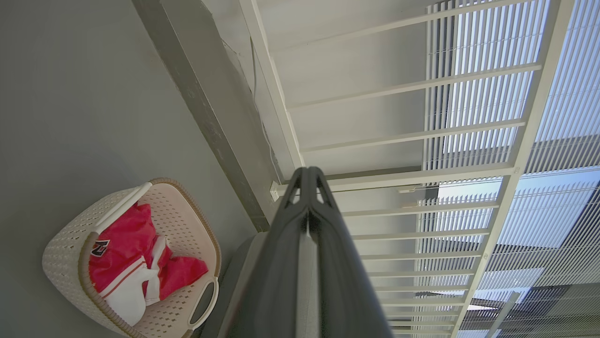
- farther from camera: the point at (101, 312) or the point at (443, 202)?
- the point at (443, 202)
- How far off is the point at (140, 35) from whoever took this picture? No need to be exact.
- around 54 cm
- For the point at (522, 228) and the point at (94, 201), whose distance to the camera is larger?
- the point at (522, 228)
- How much distance separates the camera from the point at (344, 99)? No need to be exact.
- around 75 cm
- How far from the camera would you say the point at (507, 222) is? No need to be exact.
- around 111 cm
- how far between the point at (443, 202) and the point at (344, 99)
No need to be exact.
- around 72 cm
- What is the distance between the point at (522, 228) and the point at (101, 312), measured point to point? No need to be exact.
- around 165 cm
